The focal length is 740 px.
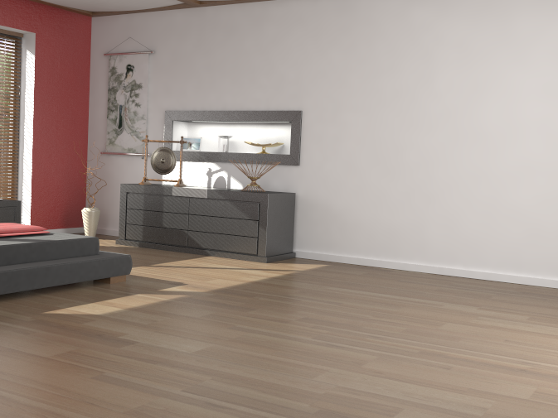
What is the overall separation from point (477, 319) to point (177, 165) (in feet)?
13.2

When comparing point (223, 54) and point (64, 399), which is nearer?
point (64, 399)

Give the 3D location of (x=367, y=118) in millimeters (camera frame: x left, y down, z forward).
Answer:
(-779, -797, 6514)

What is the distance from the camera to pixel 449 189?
20.3 feet

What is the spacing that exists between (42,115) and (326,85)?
303cm

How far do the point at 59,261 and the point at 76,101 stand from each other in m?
3.78

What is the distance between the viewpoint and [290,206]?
6.75 meters

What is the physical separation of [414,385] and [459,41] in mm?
3867

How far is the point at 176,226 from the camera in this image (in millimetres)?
6891

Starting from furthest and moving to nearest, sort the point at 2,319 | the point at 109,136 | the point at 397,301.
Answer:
the point at 109,136, the point at 397,301, the point at 2,319

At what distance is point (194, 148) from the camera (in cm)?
758

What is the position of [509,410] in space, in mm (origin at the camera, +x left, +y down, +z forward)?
(-841, 736, 2738)

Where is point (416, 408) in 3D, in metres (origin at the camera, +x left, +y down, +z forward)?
(-0.50, 0.72, 2.69)

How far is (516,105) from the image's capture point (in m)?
5.89

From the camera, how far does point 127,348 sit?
3310mm

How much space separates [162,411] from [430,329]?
197 centimetres

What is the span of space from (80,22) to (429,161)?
417 cm

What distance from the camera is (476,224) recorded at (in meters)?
6.08

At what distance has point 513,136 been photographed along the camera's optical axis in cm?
592

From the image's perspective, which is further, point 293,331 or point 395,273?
point 395,273

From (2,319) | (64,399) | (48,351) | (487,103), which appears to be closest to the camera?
(64,399)

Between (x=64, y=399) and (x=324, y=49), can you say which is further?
(x=324, y=49)

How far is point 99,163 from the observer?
26.6 ft
